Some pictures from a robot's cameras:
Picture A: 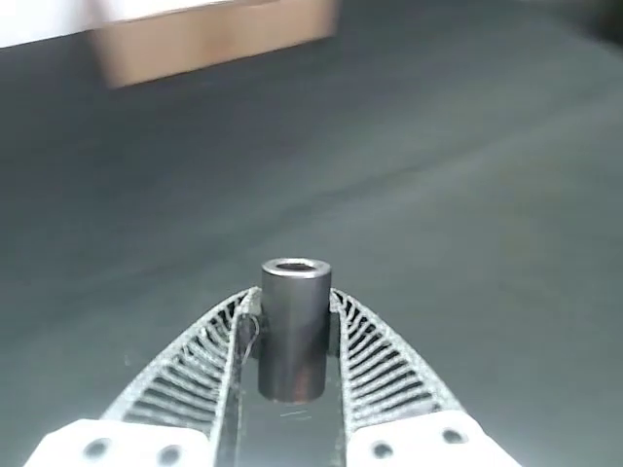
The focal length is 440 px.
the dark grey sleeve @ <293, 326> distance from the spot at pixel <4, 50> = 456mm.
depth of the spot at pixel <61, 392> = 216mm.
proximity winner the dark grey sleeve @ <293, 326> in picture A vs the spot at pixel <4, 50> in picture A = The dark grey sleeve @ <293, 326> in picture A.
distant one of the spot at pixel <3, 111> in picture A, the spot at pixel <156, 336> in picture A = The spot at pixel <3, 111> in picture A.
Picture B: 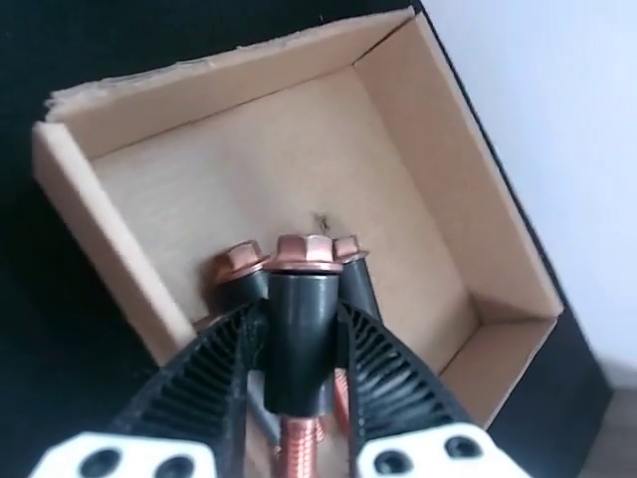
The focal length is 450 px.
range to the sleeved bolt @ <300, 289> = 121mm.
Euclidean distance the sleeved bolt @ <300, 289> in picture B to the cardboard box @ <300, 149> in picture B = 107mm.
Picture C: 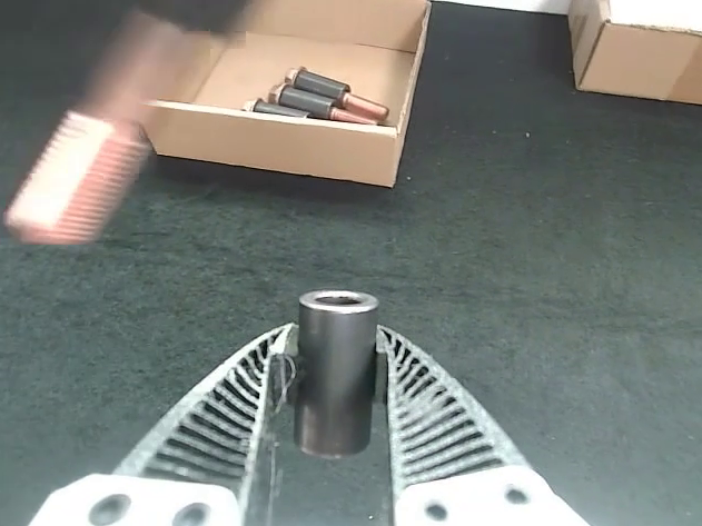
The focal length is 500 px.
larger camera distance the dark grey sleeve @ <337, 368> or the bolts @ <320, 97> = The bolts.
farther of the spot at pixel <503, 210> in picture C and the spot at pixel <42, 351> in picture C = The spot at pixel <503, 210> in picture C.
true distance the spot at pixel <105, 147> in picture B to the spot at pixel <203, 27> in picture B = 70mm.
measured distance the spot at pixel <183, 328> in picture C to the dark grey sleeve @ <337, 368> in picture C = 151mm.
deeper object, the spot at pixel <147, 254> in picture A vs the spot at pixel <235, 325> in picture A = The spot at pixel <147, 254> in picture A.
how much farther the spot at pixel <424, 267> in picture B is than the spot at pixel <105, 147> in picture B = 92mm.
